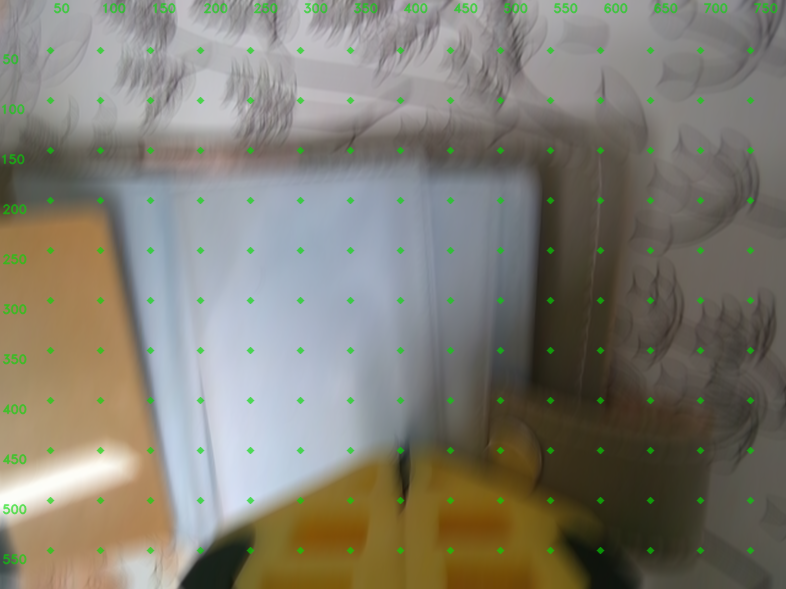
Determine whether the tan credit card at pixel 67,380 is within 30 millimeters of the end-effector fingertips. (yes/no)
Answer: No
